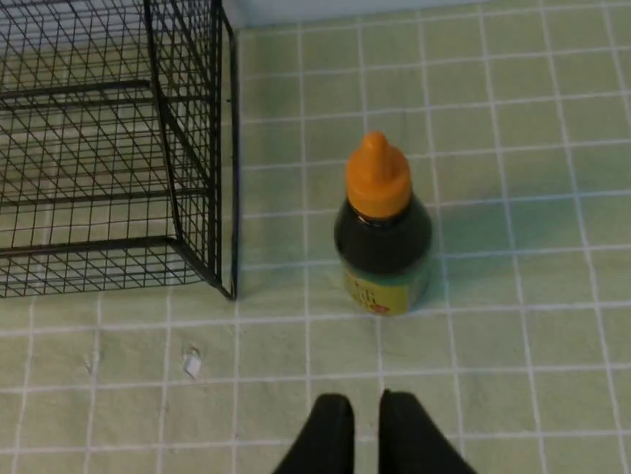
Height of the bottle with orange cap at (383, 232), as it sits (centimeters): 17.5
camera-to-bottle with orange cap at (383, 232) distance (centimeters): 33.3
